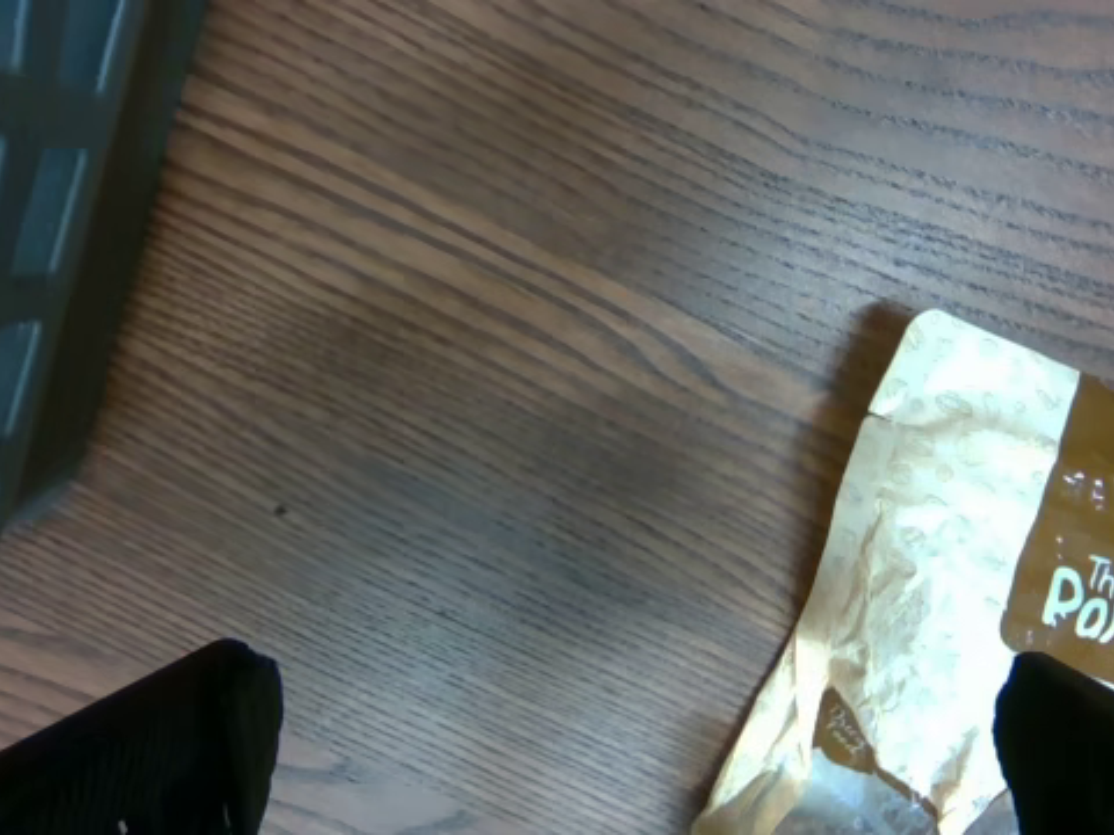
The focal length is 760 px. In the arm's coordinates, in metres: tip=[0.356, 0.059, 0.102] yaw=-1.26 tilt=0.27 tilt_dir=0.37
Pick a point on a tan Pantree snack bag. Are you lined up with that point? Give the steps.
Tan Pantree snack bag: pixel (1061, 529)
Where the gripper would land: (633, 467)
Gap right in the image ≈ 0.099 m
Gap up in the image ≈ -0.005 m
Image right, in the arm's axes = (cos(yaw), sin(yaw)) = (cos(-1.26), sin(-1.26)) = (0.306, -0.952)
Image up, in the arm's axes = (-sin(yaw), cos(yaw)) = (0.952, 0.306)
Move = gap right × image right + gap up × image up = 0.099 × (0.306, -0.952) + (-0.005) × (0.952, 0.306) = (0.026, -0.096) m
New position = tip + move = (0.356, 0.059) + (0.026, -0.096) = (0.382, -0.037) m
Distance to move = √(0.026² + (-0.096)²) = 0.099 m
Lined up (within 0.02 m)? 0.099 ≥ 0.02, so no
